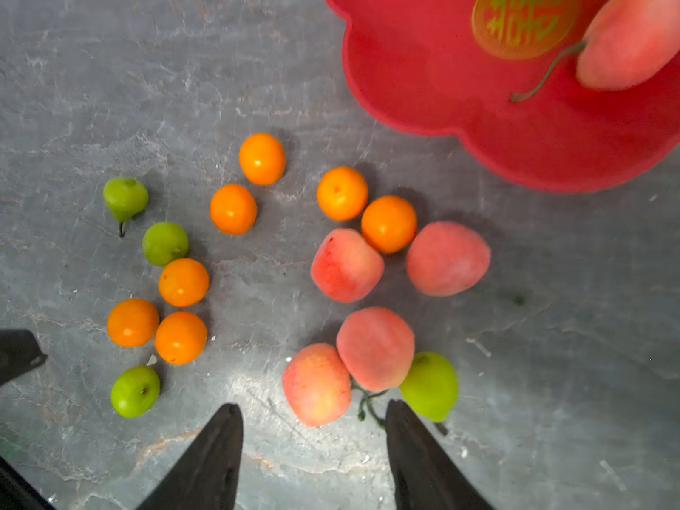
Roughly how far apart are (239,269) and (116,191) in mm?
108

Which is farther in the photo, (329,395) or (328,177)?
(328,177)

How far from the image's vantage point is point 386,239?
172 mm

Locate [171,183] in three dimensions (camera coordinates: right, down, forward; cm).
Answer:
(-14.1, -5.5, 22.6)

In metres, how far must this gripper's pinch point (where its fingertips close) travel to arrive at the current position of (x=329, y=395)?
0.066

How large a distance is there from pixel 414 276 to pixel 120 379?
205 mm

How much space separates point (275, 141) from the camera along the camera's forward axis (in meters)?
0.192

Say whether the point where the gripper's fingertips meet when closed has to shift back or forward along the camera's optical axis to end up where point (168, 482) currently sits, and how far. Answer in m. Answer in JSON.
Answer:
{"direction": "back", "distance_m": 0.035}

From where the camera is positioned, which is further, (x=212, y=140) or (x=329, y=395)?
(x=212, y=140)

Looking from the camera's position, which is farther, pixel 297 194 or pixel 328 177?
pixel 297 194

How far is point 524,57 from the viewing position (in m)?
0.194

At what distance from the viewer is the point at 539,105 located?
0.620 feet

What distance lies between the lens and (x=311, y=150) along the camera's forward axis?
0.211m

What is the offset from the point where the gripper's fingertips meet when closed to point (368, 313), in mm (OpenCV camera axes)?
(24, -19, 71)

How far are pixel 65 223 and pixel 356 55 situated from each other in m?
0.282

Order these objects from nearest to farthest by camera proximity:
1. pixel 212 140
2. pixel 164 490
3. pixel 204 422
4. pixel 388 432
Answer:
pixel 164 490 < pixel 388 432 < pixel 204 422 < pixel 212 140

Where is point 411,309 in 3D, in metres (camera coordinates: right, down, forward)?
(0.045, 0.033, 0.190)

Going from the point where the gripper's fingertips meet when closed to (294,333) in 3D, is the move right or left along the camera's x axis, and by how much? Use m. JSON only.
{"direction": "left", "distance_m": 0.024}

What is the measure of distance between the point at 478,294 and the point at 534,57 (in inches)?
5.68

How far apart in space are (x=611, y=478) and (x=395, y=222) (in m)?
0.169

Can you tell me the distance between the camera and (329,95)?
0.214m

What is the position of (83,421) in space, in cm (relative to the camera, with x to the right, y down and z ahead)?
(-20.8, 12.6, 21.3)

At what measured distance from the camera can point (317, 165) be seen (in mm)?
209

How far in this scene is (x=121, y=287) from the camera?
22.2 centimetres

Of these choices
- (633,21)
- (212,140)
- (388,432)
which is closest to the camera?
(388,432)

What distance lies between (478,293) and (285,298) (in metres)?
0.125

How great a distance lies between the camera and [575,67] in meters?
0.187
